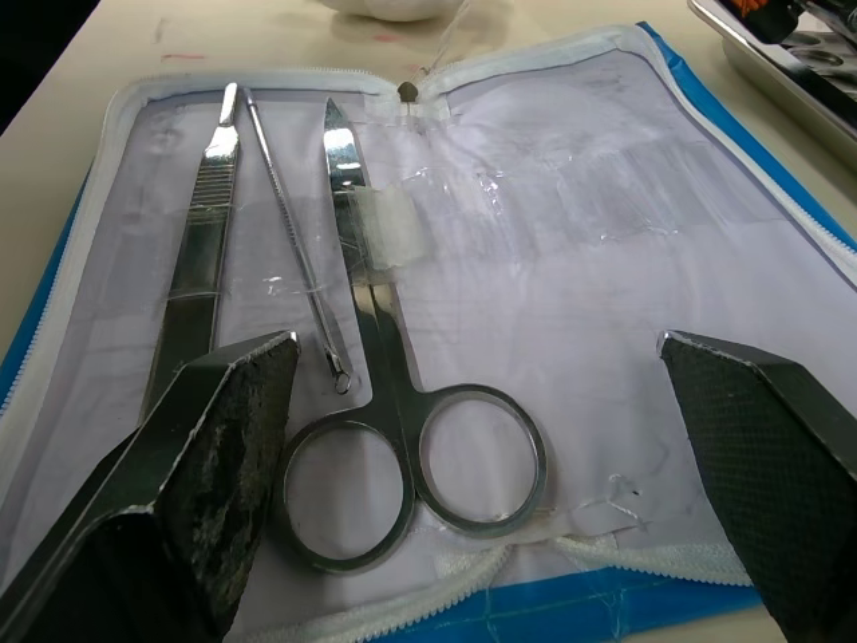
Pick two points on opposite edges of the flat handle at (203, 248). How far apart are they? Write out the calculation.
True size ~ 1.0 cm
Endpoints: (181, 243), (224, 253)
Size in the image = sqrt((224 - 181)**2 + (253 - 243)**2) = 44 px
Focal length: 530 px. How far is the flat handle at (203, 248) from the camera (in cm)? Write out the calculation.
Distance = focal length * true size / size in the image = 530 * 1.0 / 44 = 12.0 cm
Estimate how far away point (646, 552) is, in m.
0.082
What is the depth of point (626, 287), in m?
0.115
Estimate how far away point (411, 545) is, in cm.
8.3
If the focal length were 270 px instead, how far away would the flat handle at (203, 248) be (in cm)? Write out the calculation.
Distance = focal length * true size / size in the image = 270 * 1.0 / 44 = 6.1 cm
